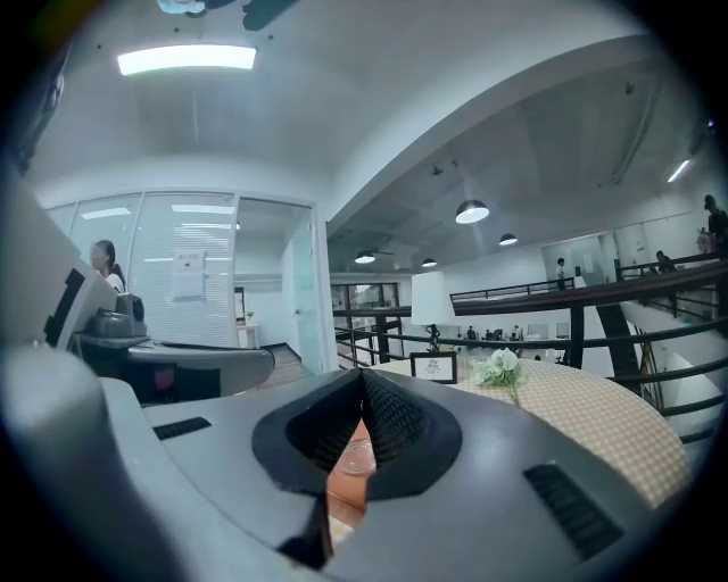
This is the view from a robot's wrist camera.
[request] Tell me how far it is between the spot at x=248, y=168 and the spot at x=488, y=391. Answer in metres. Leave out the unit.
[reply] 2.71
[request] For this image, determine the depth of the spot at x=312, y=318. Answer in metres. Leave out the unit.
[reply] 2.02
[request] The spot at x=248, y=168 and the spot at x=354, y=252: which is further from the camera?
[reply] spot at x=354, y=252
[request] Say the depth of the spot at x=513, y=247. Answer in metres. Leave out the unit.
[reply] 4.07
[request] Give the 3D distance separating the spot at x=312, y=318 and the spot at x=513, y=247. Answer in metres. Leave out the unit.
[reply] 5.67
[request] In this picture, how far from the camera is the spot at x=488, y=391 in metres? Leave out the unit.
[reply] 0.39
